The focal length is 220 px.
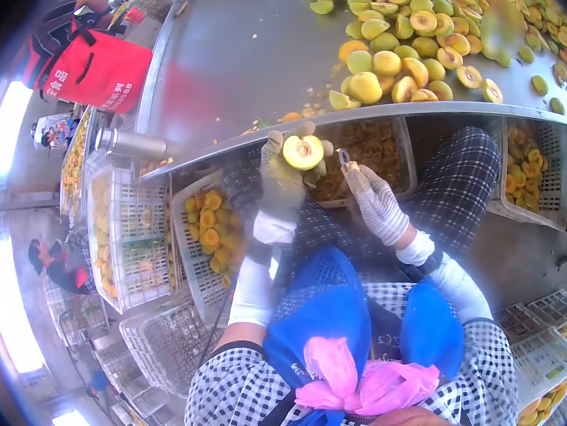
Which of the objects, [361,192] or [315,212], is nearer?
[361,192]

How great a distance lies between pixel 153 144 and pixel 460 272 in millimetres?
872

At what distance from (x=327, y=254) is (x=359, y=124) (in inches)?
20.34

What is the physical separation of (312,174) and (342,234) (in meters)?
0.154

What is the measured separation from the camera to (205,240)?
2.639 feet

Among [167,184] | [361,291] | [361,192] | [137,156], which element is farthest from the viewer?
[167,184]

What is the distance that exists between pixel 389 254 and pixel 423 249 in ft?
0.352

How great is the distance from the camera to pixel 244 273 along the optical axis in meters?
0.358

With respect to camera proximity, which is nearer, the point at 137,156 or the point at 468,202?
the point at 468,202

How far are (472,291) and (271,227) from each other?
1.148ft

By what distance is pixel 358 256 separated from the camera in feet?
1.253

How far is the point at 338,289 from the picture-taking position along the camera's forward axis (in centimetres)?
25.1

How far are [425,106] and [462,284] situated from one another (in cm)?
30.6

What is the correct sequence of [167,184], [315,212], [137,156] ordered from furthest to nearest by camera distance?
[167,184]
[137,156]
[315,212]

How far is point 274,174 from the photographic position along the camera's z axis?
0.313 metres

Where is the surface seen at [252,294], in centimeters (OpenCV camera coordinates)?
(-5.3, 13.5, 34.6)

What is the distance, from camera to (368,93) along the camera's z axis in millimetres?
324

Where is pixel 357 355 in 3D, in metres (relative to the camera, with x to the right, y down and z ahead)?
(0.068, 0.137, 0.167)

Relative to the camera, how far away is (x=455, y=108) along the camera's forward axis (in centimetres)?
26.2

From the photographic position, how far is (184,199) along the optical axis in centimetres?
79.7

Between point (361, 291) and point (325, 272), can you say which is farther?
point (325, 272)

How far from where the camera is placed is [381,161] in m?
0.625

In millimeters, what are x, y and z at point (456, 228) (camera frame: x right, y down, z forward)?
(293, 26, 283)
